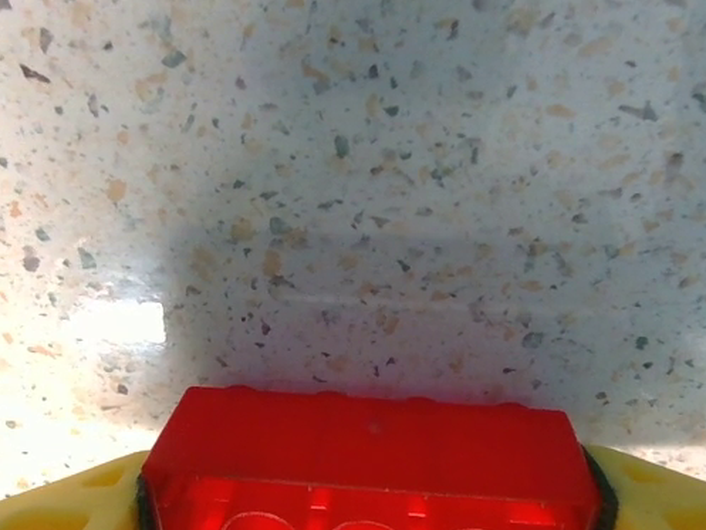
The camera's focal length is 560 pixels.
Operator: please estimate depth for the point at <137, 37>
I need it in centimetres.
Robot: 7.7 centimetres
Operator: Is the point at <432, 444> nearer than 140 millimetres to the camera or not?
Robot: Yes
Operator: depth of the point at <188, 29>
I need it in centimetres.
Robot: 7.6 centimetres
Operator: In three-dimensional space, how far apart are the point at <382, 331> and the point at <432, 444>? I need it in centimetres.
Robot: 2.0 centimetres
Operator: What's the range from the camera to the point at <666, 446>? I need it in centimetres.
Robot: 9.8 centimetres
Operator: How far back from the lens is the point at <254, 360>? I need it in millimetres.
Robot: 97 millimetres
